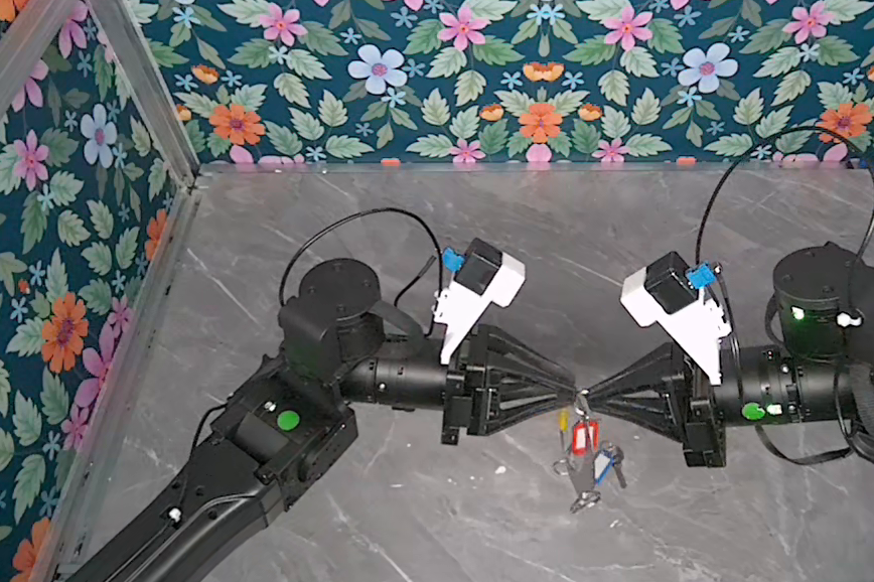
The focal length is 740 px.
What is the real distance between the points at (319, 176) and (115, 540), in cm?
82.9
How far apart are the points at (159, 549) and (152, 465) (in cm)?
52.1
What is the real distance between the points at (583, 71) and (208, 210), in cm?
63.3
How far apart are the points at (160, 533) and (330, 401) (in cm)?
13.6
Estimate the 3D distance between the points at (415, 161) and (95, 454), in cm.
63.5
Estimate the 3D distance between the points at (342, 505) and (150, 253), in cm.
55.6
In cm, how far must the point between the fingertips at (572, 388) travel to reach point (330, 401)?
18.8
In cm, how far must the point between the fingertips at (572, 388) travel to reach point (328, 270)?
21.3
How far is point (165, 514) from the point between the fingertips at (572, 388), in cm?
30.1
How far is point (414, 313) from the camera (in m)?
0.570
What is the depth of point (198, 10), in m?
1.039
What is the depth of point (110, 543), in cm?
45.5
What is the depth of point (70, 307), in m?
0.971
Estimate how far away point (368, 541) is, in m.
0.860
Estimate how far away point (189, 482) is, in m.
0.487
